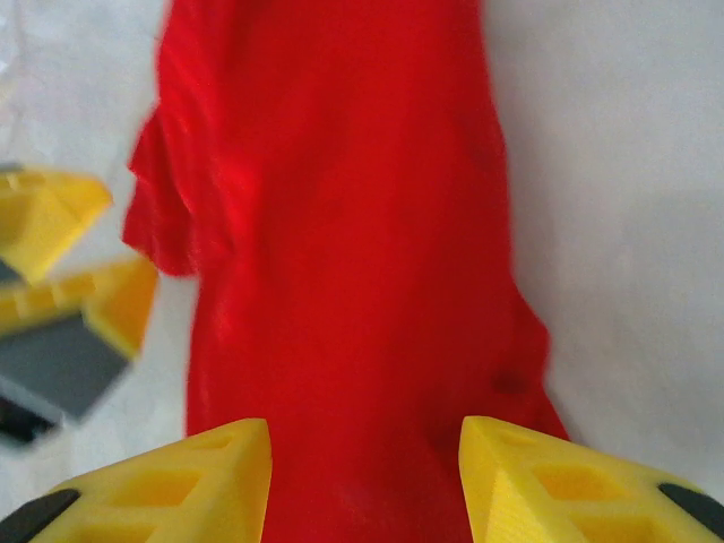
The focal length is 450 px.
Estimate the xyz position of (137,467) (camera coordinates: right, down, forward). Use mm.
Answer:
(-35, 31, 70)

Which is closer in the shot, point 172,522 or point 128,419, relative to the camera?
point 172,522

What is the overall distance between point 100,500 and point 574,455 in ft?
0.234

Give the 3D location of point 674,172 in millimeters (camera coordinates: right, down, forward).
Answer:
(91, -29, 126)

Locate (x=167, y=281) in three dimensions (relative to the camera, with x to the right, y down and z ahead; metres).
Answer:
(-0.113, 0.005, 0.266)

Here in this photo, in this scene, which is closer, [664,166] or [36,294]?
[664,166]

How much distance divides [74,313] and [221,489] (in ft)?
0.381

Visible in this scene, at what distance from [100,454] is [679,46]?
407 mm

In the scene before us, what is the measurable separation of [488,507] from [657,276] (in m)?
0.095

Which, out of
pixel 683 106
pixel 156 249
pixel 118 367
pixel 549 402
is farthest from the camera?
pixel 156 249

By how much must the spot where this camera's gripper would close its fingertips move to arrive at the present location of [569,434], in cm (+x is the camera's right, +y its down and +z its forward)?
(6.9, 1.9, 5.4)

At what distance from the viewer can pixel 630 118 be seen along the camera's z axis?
0.130 metres

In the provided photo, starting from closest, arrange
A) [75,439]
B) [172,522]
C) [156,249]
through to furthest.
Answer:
1. [172,522]
2. [156,249]
3. [75,439]

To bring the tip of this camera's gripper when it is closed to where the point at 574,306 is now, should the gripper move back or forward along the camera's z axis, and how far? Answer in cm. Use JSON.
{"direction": "forward", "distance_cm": 5.0}

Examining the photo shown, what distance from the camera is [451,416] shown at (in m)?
0.143

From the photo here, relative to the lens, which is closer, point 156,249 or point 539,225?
point 539,225

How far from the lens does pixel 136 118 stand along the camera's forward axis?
0.272 m

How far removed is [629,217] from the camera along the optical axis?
5.22 inches

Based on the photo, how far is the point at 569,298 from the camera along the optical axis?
0.144 meters

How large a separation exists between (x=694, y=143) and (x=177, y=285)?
24.7cm

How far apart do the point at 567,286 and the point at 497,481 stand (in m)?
0.093

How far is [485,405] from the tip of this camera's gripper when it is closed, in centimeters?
6.6

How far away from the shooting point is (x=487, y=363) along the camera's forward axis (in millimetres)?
144

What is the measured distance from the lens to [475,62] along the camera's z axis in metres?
0.146

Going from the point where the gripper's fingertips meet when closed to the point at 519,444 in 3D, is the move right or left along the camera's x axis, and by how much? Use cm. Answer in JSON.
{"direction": "right", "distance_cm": 2.6}

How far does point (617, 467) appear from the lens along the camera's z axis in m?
0.067

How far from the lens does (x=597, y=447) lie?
0.142m
